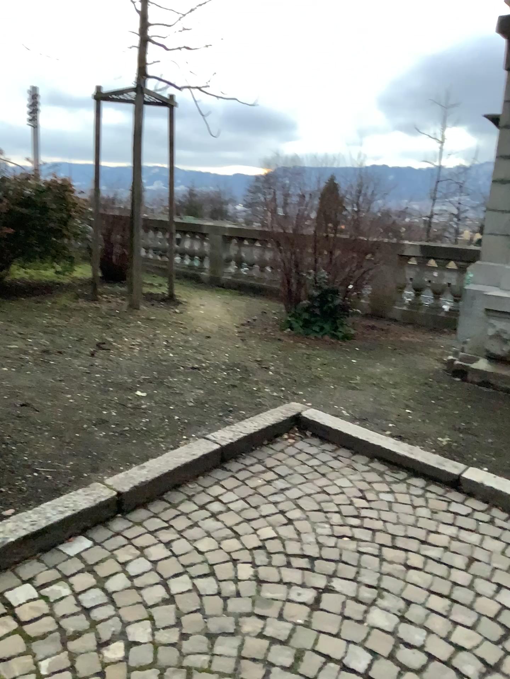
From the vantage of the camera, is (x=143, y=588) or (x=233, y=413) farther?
(x=233, y=413)

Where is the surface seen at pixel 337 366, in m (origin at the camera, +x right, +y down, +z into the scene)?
(0.69, 0.28, 4.68)

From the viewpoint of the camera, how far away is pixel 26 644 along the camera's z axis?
1.84m

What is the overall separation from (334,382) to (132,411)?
1617mm

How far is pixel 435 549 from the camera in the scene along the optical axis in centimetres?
249

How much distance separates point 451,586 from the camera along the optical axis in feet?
7.40

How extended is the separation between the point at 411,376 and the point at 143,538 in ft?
9.12

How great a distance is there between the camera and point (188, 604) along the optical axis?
2.07m

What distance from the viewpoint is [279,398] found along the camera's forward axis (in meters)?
3.94

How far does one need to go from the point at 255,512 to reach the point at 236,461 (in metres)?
0.51

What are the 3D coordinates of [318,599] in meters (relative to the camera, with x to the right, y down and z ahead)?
(0.25, 1.02, 2.14)

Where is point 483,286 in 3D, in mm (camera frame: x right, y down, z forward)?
(1919, -382, 4695)

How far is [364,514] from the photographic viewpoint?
273cm

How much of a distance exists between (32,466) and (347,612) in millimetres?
1641

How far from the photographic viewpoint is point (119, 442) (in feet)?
10.1

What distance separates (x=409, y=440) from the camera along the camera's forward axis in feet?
11.2

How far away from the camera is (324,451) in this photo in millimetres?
3396

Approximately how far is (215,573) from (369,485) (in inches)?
43.0

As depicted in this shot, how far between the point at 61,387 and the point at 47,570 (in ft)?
5.52
